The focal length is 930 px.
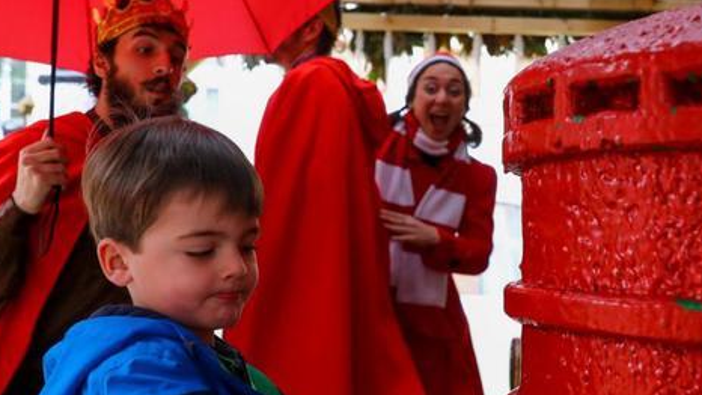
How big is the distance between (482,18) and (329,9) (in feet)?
17.6

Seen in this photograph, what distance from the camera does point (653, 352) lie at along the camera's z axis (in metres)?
0.94

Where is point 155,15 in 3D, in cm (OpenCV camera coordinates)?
(-44, -41, 222)

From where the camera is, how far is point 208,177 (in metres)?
1.33

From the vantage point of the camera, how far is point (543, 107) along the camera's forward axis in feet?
3.66

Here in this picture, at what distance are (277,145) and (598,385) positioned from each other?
1.78m

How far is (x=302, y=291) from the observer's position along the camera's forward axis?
259cm

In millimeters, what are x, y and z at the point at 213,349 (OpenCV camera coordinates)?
(-200, 224, 1406)

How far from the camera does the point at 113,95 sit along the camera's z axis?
2.27m

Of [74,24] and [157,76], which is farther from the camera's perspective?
[74,24]

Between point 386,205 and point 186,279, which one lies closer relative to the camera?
point 186,279

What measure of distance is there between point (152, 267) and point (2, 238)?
92 cm

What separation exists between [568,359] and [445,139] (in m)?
2.44

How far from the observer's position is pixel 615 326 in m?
0.96

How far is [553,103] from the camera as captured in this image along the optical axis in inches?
41.9

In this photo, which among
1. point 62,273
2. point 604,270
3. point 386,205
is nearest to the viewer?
point 604,270

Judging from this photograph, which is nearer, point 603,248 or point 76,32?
point 603,248

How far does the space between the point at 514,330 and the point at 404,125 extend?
8887mm

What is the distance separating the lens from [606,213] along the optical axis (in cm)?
99

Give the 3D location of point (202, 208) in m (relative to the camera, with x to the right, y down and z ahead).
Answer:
(-0.20, 0.02, 1.32)

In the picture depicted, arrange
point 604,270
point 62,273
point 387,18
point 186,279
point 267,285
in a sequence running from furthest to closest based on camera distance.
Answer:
point 387,18 → point 267,285 → point 62,273 → point 186,279 → point 604,270

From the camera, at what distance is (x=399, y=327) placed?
2.96 metres

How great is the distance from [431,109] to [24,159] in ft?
5.42
